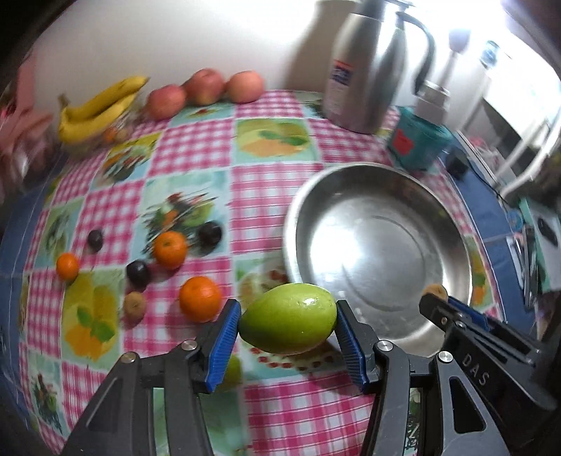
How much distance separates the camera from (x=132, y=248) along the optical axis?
20.3 cm

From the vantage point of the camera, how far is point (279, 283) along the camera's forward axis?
203mm

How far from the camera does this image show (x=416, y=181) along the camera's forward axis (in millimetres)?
238

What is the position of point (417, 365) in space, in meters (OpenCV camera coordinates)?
(0.051, 0.046, 0.062)

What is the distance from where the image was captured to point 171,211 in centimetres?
22.7

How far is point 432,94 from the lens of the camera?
181 millimetres

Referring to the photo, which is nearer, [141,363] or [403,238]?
[141,363]

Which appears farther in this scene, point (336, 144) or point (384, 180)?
point (336, 144)

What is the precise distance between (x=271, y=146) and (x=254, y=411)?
1.038 feet

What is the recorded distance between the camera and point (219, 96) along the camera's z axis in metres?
0.33

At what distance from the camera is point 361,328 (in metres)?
0.09

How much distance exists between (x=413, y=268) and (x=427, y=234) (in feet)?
0.20

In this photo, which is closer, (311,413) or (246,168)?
(311,413)

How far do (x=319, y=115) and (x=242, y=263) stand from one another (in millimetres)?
309

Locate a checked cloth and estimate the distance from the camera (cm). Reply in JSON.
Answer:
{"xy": [274, 168], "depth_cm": 26.5}

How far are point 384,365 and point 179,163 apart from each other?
0.31 meters

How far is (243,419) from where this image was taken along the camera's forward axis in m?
0.14

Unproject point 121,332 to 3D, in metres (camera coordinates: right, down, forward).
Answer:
(-0.167, 0.089, 0.162)
